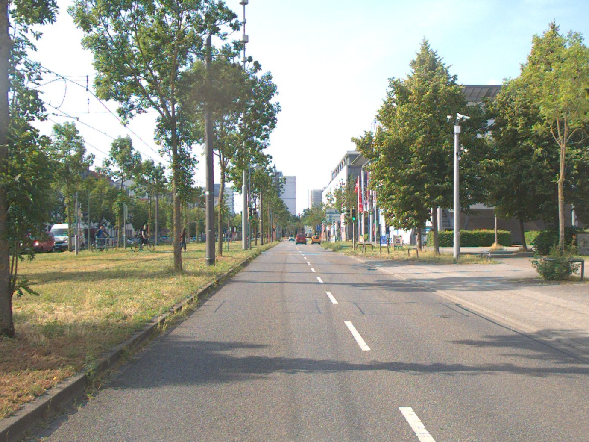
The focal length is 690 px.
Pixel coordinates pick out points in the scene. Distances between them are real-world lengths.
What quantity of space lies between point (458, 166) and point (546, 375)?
1249 inches

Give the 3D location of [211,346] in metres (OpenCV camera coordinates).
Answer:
(-1.10, 1.60, 9.27)

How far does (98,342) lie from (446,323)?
19.8 ft

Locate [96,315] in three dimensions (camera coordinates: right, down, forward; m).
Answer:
(-3.10, 1.42, 11.00)

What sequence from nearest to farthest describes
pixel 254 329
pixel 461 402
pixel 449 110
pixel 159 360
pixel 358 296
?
1. pixel 461 402
2. pixel 159 360
3. pixel 254 329
4. pixel 358 296
5. pixel 449 110

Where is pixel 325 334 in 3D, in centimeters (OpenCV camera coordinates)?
(47, 162, 1031)

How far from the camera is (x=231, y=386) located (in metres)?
6.84

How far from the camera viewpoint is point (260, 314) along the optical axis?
41.9ft

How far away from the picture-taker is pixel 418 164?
37238mm

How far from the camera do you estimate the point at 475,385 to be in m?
6.90

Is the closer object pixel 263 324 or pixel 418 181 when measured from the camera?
pixel 263 324

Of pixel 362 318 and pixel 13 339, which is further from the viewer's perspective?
pixel 362 318

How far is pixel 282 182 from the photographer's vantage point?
7398 centimetres

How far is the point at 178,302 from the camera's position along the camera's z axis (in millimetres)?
13241

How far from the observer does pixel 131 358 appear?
27.1 ft

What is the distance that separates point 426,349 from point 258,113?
81.7 feet

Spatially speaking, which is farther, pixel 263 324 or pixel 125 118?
pixel 125 118

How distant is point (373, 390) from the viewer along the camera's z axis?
6.64 meters

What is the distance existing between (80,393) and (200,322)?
536 cm

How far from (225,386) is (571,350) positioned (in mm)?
5056

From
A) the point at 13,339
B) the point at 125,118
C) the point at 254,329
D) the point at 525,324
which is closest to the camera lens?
the point at 13,339

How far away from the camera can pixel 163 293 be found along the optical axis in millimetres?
14551

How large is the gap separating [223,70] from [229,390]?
15598 mm
